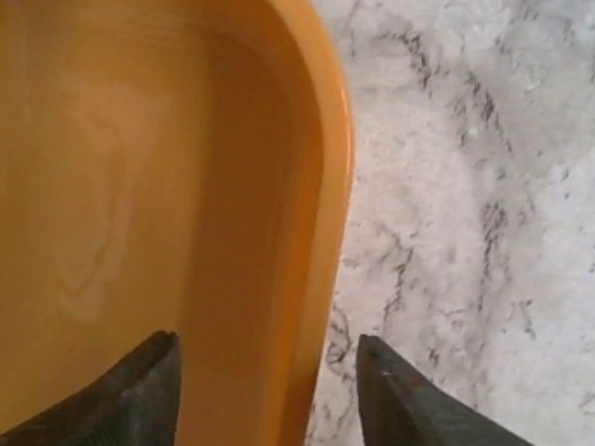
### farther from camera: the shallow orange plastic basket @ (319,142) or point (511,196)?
Farther: point (511,196)

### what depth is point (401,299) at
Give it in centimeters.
20.0 centimeters.

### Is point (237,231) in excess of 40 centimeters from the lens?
No.

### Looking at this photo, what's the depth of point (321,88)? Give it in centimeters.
Its depth is about 12.6 centimeters.

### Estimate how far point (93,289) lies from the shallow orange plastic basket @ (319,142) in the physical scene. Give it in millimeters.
Roughly 113 millimeters in a straight line.

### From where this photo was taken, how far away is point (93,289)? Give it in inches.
It's 8.4 inches away.

